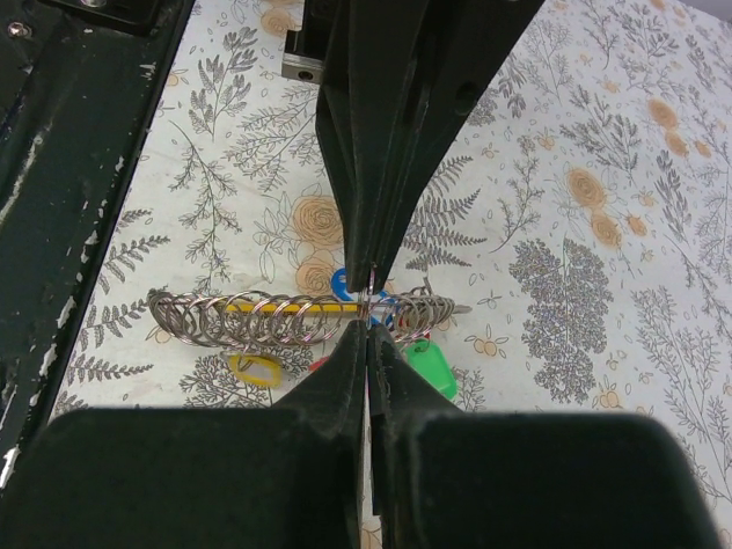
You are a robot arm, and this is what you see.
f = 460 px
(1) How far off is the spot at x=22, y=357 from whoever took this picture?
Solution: 20.7 centimeters
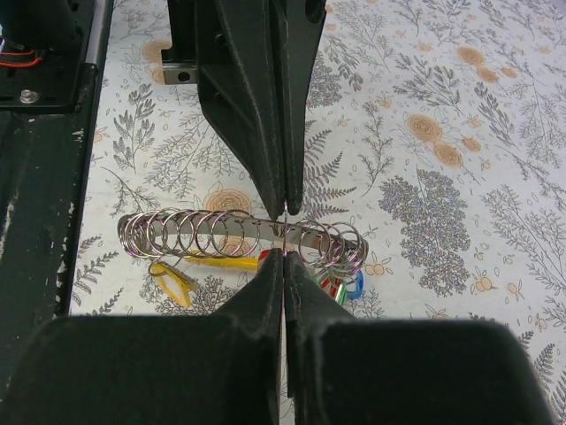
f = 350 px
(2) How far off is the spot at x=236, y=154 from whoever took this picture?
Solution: 16.8 centimeters
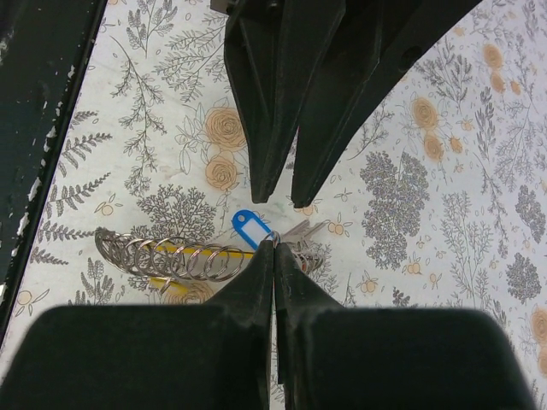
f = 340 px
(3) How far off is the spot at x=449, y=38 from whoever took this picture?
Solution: 42.7 centimeters
